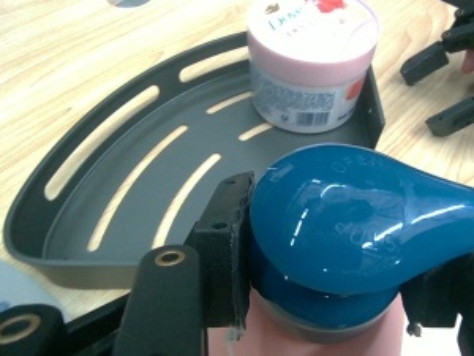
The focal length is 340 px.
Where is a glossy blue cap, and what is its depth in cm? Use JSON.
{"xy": [362, 220], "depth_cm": 7.4}
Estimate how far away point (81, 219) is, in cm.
22.7
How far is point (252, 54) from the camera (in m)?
0.24
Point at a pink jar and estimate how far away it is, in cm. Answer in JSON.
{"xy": [312, 60], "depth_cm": 22.0}
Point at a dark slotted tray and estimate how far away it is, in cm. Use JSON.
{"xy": [71, 238], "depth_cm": 22.0}
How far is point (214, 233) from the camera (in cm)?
7.5
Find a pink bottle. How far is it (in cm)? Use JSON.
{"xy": [308, 352], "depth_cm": 9.1}
